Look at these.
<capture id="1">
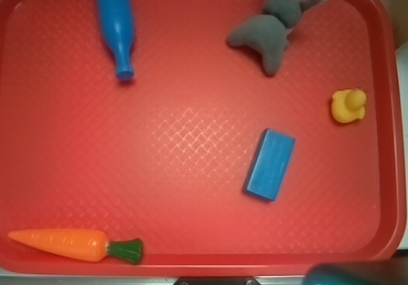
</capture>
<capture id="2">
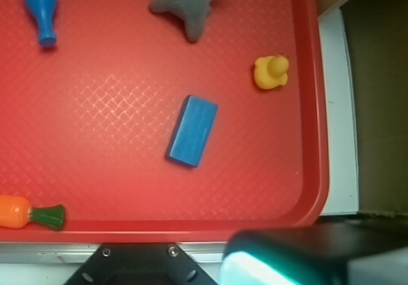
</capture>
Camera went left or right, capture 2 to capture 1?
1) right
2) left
2)
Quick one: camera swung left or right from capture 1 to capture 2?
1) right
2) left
1)
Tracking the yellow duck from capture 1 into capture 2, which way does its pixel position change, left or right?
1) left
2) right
1)
